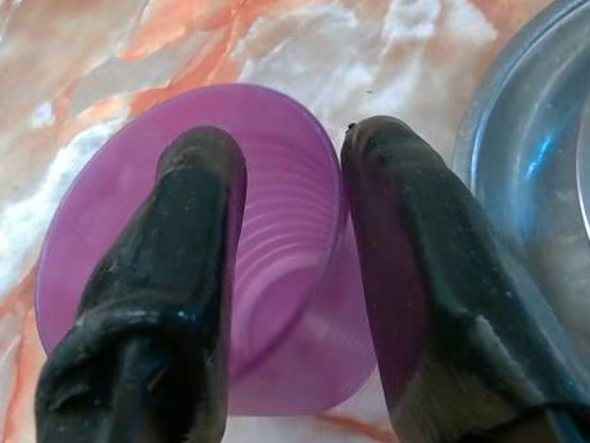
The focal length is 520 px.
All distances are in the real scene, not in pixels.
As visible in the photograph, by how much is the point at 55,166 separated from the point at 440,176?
248 mm

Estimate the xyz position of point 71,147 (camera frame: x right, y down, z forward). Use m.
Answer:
(-0.123, -0.041, 0.276)

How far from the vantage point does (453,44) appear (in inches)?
8.95

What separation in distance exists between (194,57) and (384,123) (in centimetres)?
21.0

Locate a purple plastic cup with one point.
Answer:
[290, 277]

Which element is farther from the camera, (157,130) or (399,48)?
(399,48)

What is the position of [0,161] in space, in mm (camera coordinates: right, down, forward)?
(-169, -35, 288)

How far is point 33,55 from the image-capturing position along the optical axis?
1.092ft

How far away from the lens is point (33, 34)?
1.140 feet

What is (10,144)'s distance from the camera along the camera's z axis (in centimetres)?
29.3

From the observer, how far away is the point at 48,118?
294mm

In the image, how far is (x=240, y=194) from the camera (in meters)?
0.080

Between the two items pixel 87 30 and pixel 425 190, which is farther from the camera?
pixel 87 30

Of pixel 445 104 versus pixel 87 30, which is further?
pixel 87 30

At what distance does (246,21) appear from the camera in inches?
11.06

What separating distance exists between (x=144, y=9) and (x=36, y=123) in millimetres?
99

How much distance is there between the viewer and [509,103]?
0.551 ft

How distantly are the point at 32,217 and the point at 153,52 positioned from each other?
11.5cm
